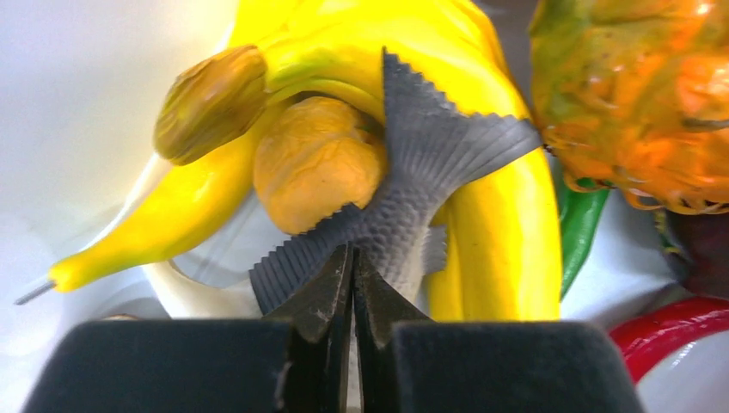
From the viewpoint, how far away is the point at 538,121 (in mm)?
114

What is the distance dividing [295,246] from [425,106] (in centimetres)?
6.8

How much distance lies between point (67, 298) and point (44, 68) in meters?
0.12

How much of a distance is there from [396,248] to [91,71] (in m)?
0.18

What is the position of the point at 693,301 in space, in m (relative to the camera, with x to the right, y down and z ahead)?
(0.145, 0.040, 0.159)

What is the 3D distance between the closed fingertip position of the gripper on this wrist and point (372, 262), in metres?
0.03

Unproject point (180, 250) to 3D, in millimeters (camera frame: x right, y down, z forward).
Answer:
(-79, 18, 165)

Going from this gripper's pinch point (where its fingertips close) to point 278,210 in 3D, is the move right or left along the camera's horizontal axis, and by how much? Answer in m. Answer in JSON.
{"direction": "left", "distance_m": 0.028}

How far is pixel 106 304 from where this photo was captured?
19.7cm

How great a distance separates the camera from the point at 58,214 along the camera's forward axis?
0.20m

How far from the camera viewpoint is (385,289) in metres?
0.10

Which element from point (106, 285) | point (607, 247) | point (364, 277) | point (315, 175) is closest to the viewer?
point (364, 277)

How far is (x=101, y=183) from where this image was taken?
19.4cm

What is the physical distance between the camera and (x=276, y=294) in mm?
137

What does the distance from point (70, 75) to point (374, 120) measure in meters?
0.17

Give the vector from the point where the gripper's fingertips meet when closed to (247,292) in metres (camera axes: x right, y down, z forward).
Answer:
(-0.053, 0.022, 0.036)

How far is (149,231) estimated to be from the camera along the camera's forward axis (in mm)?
151

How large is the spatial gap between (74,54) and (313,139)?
0.15m

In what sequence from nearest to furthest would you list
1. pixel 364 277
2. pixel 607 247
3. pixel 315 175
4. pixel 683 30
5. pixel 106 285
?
pixel 683 30
pixel 364 277
pixel 315 175
pixel 607 247
pixel 106 285

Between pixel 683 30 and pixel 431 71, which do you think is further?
pixel 431 71

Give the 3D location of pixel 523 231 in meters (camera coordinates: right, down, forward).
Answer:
(0.053, 0.007, 0.117)

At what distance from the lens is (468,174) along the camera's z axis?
0.382 ft

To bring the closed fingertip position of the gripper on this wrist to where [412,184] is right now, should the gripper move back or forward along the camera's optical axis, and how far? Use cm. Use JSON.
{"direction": "back", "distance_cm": 2.8}

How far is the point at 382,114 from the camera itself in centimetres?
13.6

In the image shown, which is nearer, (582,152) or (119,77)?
(582,152)

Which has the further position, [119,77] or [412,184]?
[119,77]

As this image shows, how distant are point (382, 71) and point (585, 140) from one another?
0.210 ft
